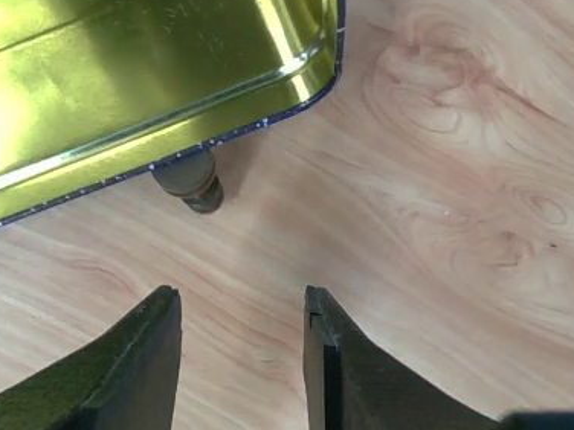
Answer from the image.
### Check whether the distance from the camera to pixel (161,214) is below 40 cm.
yes

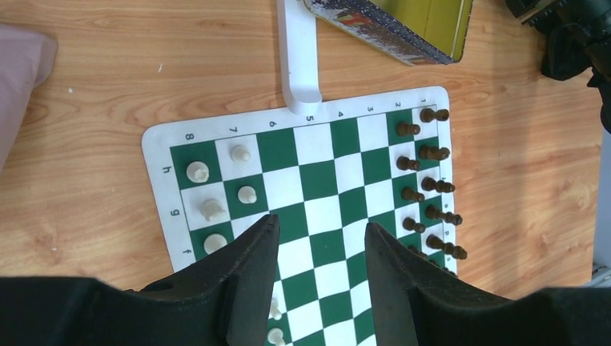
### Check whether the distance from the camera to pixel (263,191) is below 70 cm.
yes

